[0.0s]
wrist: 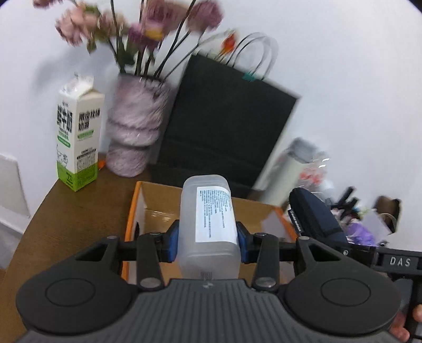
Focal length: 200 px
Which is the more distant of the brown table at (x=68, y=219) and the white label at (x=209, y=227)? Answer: The brown table.
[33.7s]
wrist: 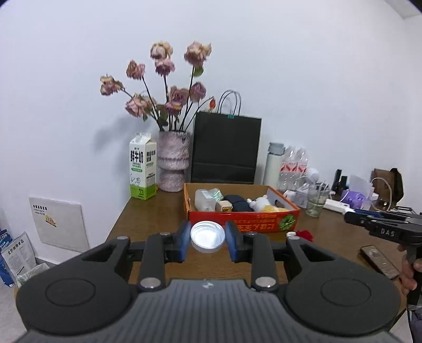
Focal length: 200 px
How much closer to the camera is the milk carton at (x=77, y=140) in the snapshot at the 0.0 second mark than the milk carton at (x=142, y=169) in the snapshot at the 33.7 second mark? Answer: 34.5 cm.
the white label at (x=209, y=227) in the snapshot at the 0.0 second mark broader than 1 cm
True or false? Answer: True.
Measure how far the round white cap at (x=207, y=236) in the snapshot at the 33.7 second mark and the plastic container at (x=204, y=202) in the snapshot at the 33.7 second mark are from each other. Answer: 43.0 cm.
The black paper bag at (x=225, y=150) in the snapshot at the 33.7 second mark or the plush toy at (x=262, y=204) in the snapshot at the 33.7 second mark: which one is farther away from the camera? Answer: The black paper bag.
